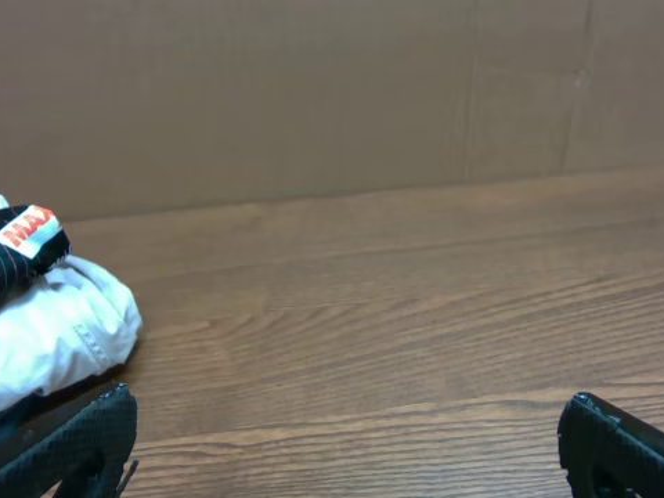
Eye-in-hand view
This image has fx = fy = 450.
Input: Does point column 152, row 311 lie farther from the camera than point column 256, row 379? Answer in JSON.
Output: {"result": true}
Input: How far away from the viewer does point column 439, row 329 sit in cm? Roughly is fine. Answer in JSON.
Output: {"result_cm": 36}
Input: What's the z-distance of point column 125, row 320 from the camera in cm? Roughly is fine. Answer in JSON.
Output: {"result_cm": 35}
Input: Given point column 257, row 130 and point column 342, row 410, return the one farther from the camera. Answer in JSON.
Output: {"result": "point column 257, row 130"}
Input: Would you say point column 360, row 256 sits under 70 centimetres away from the camera? Answer in JSON.
Output: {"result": true}
Input: How far from point column 360, row 256 is point column 152, row 311 in cm? Roughly is fine. Answer in JSON.
Output: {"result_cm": 21}
Input: So how far is point column 256, row 379 from point column 342, row 410 in cm? Roughly is fine. Answer in JSON.
Output: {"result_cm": 7}
Input: Estimate the true distance between point column 125, row 320 and point column 257, row 130. In cm, please. Roughly is fine. Answer in JSON.
Output: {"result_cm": 31}
